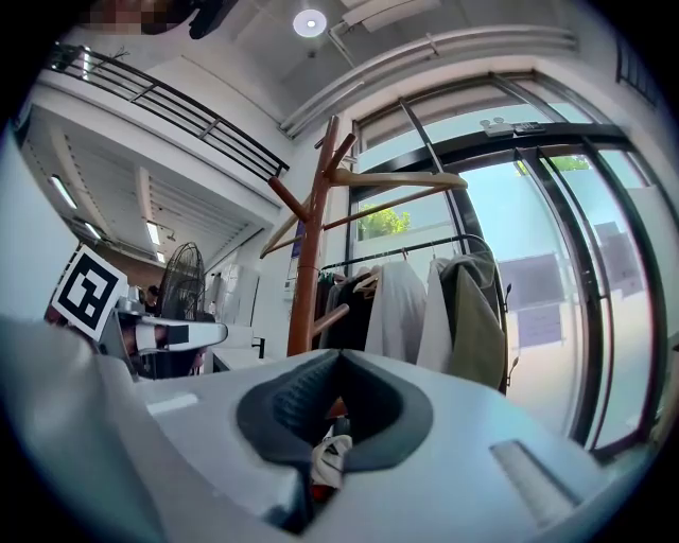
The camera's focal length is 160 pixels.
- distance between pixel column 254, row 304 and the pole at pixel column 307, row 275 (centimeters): 180
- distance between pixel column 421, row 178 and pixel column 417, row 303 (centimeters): 60
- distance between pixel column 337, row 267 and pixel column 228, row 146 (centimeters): 243
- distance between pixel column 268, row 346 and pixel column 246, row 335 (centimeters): 31
